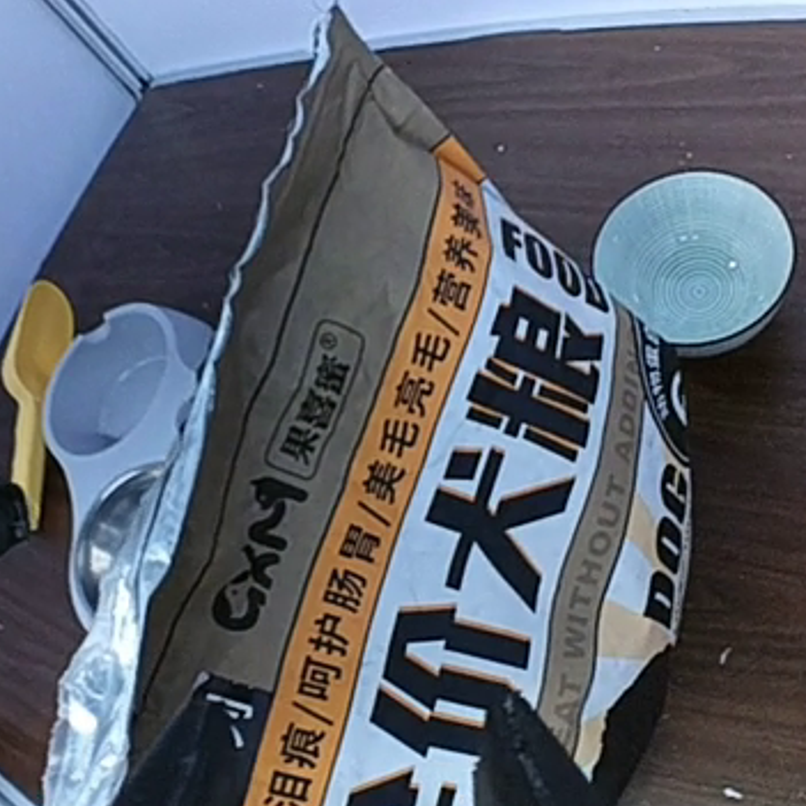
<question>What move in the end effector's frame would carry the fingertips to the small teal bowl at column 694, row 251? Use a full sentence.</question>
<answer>In the end effector's own frame, reaching the small teal bowl at column 694, row 251 takes a move of 0.197 m right, 0.044 m down and 0.332 m forward.</answer>
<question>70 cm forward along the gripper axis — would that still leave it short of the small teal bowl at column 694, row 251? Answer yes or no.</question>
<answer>no</answer>
